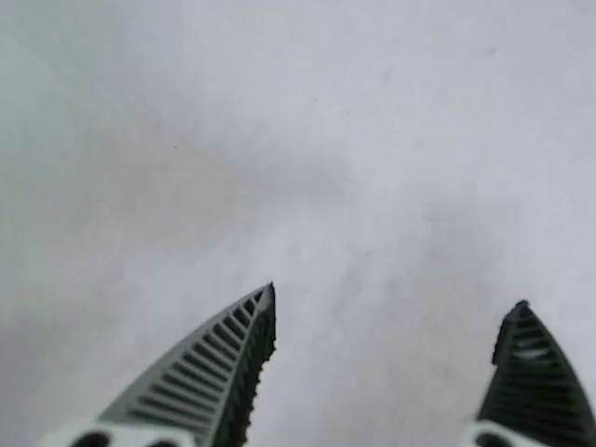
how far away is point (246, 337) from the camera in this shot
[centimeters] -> 10.1 cm
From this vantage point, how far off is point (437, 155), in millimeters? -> 186 mm
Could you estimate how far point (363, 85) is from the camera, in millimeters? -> 182 mm
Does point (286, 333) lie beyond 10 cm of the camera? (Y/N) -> Y
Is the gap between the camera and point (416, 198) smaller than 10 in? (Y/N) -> Y
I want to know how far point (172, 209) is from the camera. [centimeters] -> 16.4 cm
